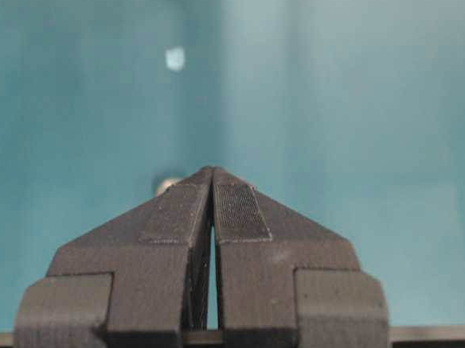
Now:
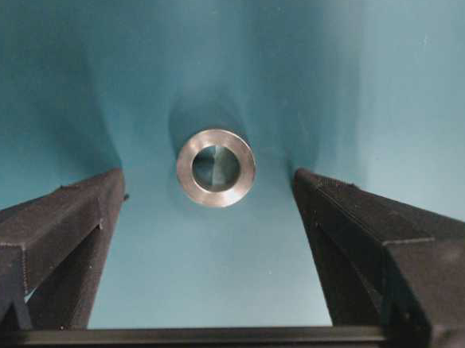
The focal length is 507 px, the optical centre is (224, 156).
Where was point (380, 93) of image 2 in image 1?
[254, 146]
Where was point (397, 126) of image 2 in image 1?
[264, 162]
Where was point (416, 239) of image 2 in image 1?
on the gripper
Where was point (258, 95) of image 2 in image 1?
[195, 149]
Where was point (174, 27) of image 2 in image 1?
[154, 120]
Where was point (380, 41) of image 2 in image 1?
[251, 122]
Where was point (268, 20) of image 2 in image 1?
[198, 115]
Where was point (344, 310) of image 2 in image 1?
on the gripper
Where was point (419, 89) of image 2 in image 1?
[272, 144]
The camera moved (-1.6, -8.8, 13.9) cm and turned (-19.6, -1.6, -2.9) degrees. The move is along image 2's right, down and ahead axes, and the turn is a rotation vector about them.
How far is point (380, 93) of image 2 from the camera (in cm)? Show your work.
Match in image 1: (254, 146)
Lens distortion: small
With the camera's turn undone = (254, 146) rotated by (19.6, 1.6, 2.9) degrees = (276, -34)
Disparity in y = -34 − 93 = -127 px
Pixels from centre = -34 − 156 = -190 px
Depth = (focal length × move down − pixels from centre × move ahead) / disparity = (507 × (-8.8) − (-190) × 13.9) / (-127) = (-4461.6 − (-2641)) / (-127) = -1820.6 / (-127) = 14.3 cm
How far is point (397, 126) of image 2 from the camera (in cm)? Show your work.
Match in image 1: (264, 162)
Lens distortion: small
With the camera's turn undone = (264, 162) rotated by (19.6, 1.6, 2.9) degrees = (285, -15)
Disparity in y = -15 − 126 = -141 px
Pixels from centre = -15 − 156 = -171 px
Depth = (focal length × move down − pixels from centre × move ahead) / disparity = (507 × (-8.8) − (-171) × 13.9) / (-141) = (-4461.6 − (-2376.9)) / (-141) = -2084.7 / (-141) = 14.8 cm
